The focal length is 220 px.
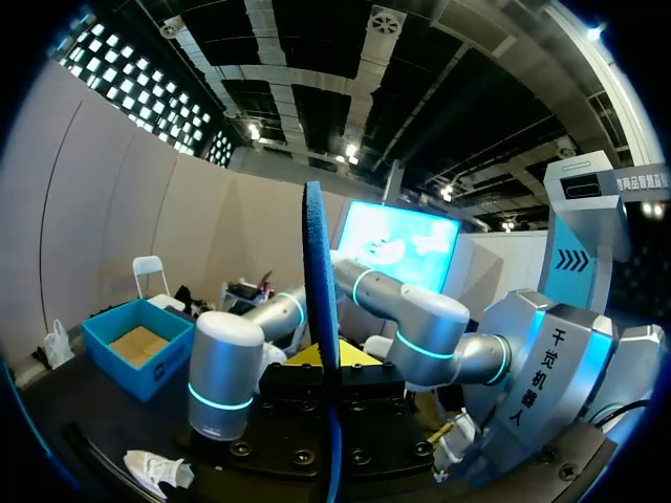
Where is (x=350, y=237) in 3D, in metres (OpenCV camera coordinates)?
(0.163, -0.184, 2.131)

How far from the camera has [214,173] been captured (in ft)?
7.532

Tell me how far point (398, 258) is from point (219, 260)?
2.092 m

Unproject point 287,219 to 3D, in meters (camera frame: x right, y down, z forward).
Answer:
(-0.523, -0.420, 2.462)

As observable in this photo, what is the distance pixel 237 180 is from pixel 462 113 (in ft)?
16.096

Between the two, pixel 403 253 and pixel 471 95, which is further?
pixel 471 95

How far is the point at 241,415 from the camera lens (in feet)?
0.755

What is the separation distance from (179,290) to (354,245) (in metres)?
1.952

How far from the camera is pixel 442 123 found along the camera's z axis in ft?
13.901

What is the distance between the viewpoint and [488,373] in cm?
34.4

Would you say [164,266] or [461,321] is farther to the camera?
[164,266]

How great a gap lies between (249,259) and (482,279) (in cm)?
287.0

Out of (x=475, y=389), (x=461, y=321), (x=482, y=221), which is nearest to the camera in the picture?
(x=461, y=321)

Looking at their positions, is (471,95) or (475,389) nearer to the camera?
(475,389)

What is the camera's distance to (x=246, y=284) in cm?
206.4

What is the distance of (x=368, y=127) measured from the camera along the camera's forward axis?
17.878 ft

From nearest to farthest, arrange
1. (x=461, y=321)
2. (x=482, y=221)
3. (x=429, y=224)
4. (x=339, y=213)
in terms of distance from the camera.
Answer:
(x=461, y=321), (x=429, y=224), (x=339, y=213), (x=482, y=221)

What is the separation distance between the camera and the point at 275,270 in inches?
96.53

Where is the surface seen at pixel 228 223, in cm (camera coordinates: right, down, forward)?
(-131.1, -40.6, 251.3)

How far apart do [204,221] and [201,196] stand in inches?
12.39

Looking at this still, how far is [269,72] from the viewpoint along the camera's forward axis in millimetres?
3731

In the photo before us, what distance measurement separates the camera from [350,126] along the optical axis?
5362mm

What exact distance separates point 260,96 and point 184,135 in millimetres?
2555
